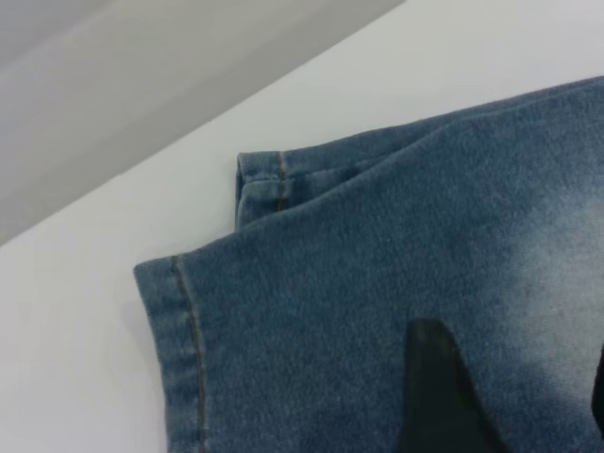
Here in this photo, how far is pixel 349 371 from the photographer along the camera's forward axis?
20.2 centimetres

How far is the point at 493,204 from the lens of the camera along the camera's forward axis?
21.6 centimetres

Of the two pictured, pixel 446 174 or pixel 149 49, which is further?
pixel 149 49

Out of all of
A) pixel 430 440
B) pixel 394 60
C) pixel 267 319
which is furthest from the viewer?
pixel 394 60

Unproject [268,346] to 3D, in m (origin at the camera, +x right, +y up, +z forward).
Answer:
(-0.014, -0.041, 0.207)

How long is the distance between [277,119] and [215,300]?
90 millimetres

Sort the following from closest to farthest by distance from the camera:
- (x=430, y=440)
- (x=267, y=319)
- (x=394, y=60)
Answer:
1. (x=430, y=440)
2. (x=267, y=319)
3. (x=394, y=60)

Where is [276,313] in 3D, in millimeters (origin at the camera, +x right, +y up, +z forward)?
(-12, -29, 210)

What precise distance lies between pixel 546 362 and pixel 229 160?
14.7 cm

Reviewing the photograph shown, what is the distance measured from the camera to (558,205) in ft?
0.708

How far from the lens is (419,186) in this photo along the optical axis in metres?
0.219

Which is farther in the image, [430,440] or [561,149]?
[561,149]

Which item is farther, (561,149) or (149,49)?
(149,49)

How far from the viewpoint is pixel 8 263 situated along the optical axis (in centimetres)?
24.3

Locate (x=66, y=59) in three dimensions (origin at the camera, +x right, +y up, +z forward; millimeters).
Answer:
(-110, 79, 265)

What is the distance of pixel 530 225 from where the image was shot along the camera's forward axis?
21.4 centimetres

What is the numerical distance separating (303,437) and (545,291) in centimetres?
9.9

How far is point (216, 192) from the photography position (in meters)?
0.245

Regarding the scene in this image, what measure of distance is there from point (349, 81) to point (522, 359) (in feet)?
0.456

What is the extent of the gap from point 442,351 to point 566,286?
12.0 centimetres

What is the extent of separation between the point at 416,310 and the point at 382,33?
0.136 meters

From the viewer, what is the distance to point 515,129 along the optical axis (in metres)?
0.224

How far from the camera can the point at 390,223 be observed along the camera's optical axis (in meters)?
0.216
